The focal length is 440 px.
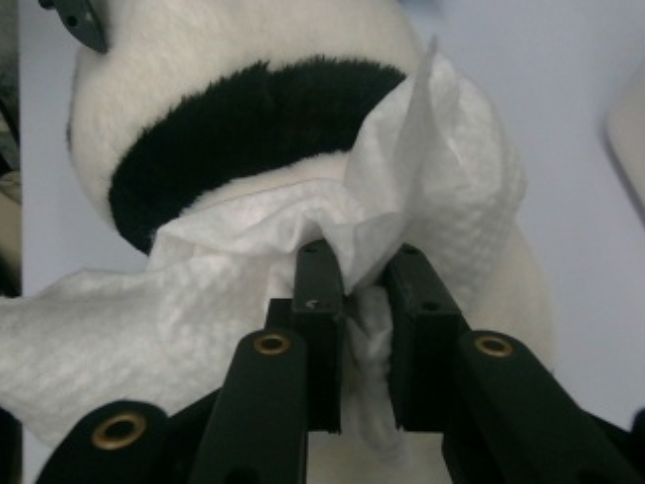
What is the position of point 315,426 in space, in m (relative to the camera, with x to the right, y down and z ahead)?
(-0.001, 0.032, 0.076)

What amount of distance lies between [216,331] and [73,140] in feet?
0.322

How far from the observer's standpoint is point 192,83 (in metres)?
0.131

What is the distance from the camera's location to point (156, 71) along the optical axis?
0.133 m

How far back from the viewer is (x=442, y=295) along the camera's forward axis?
79 millimetres

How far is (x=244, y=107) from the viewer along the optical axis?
0.132 meters

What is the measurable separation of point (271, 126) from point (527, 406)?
10.6cm

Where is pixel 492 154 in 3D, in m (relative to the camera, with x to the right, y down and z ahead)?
(0.039, -0.020, 0.101)

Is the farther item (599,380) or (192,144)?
(599,380)

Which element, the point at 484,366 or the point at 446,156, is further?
the point at 446,156

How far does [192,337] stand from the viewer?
3.89 inches

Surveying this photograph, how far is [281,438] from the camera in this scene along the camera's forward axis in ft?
0.167

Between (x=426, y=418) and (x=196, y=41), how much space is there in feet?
0.396

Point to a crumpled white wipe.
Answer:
(289, 263)

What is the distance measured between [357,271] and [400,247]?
0.016 meters

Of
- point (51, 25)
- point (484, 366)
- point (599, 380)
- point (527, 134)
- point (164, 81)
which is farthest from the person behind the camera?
point (51, 25)

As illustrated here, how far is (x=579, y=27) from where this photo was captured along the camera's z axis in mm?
303

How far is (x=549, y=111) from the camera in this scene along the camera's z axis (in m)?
0.271
